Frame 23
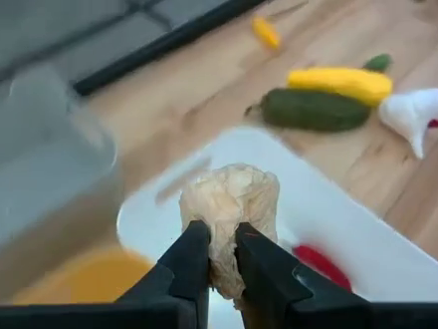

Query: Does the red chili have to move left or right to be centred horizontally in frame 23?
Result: left
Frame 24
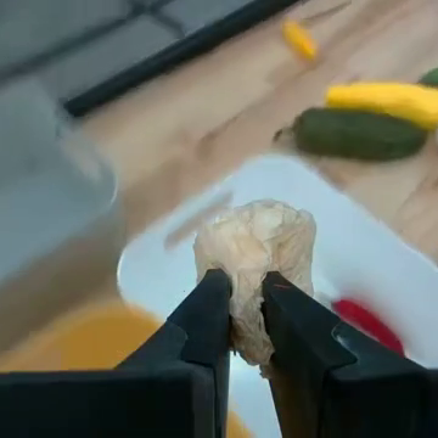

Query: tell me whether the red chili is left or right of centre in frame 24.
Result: right
